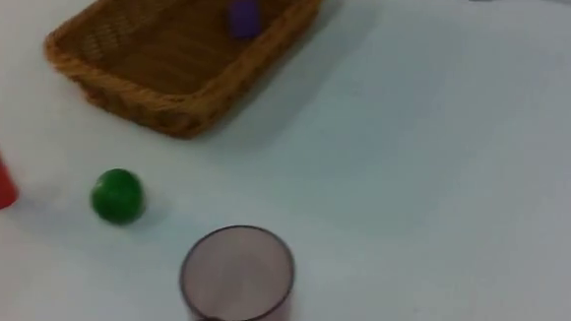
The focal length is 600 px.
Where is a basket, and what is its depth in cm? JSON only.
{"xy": [152, 53], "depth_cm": 66.4}
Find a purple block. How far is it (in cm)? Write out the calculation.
Pixel: (243, 9)
Opposite edges: (229, 18), (260, 18)
Size in the image = 260 - 229 = 31 px
Physical size: about 3.4 cm
Depth = focal length * physical size / size in the image = 600 * 3.4 / 31 = 65.8 cm
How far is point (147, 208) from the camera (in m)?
0.523
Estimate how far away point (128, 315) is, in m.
0.454
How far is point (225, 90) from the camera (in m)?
0.541
